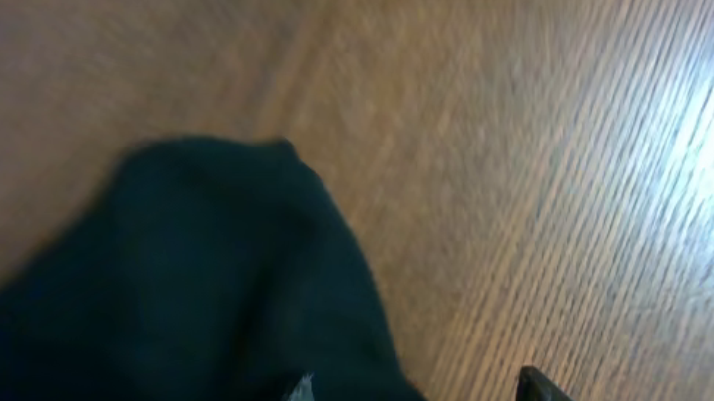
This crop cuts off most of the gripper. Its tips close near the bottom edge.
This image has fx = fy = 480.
The dark cloth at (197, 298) lies roughly 2.7 in from the fingertips.
